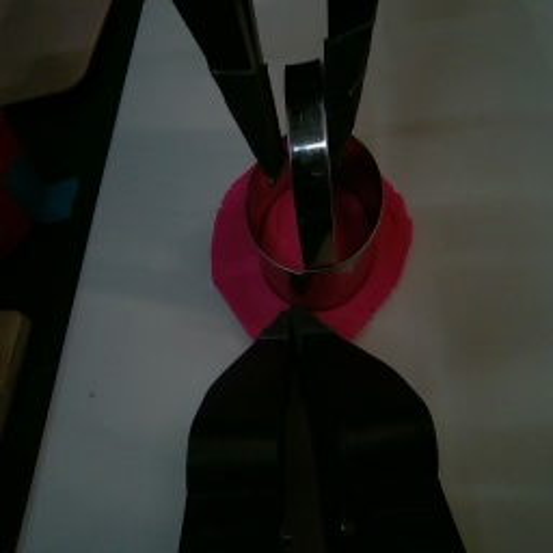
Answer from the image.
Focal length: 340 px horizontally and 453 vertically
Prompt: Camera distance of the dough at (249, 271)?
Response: The camera depth at the dough at (249, 271) is 15.0 cm.

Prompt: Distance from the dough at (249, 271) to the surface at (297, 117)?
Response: Between the surface at (297, 117) and the dough at (249, 271), the distance is 6.0 cm.

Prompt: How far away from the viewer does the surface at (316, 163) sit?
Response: Along the camera's viewing axis, the surface at (316, 163) is 10.5 cm out.

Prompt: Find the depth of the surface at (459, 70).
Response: In this image, the depth of the surface at (459, 70) is roughly 18.2 cm.

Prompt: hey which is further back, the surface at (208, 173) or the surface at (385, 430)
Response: Looking at the surface at (208, 173) and the surface at (385, 430), the one further back is the surface at (208, 173).

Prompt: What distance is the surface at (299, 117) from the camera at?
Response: The distance from the camera to the surface at (299, 117) is 10.5 cm.

